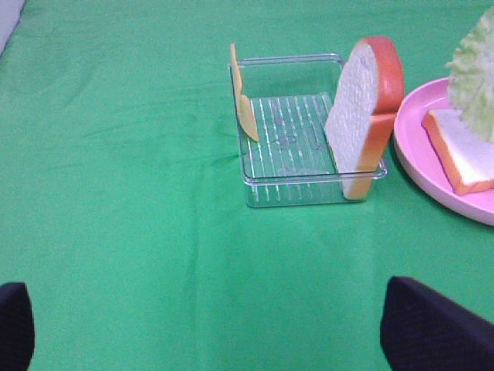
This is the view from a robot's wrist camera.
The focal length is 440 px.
Input: Are the gripper fingertips closer than 0.3 m to the bread at x=465, y=155? Write 1 for yes and 0 for no.
Output: 0
Input: How far is the plate at x=417, y=156 in front of your fingers, counting only the direction they point (metres)?
Output: 0.356 m
Input: How should I move, left or right, to get my gripper in line with the plate at x=417, y=156?
Output: Right
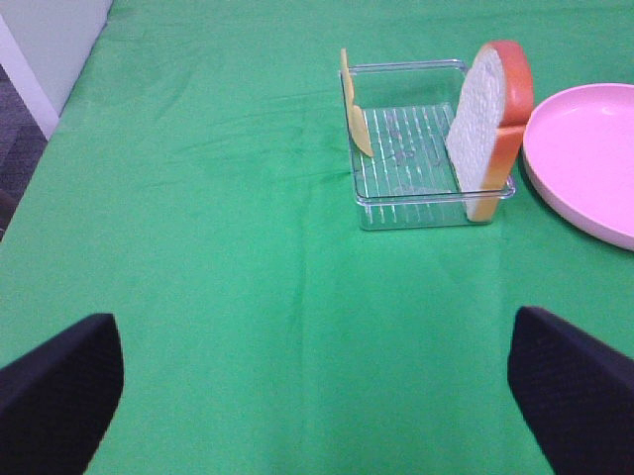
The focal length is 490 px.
Input: Are the gripper fingertips closer than 0.14 m to the bread at x=493, y=111? Write 1 for yes and 0 for no.
Output: 0
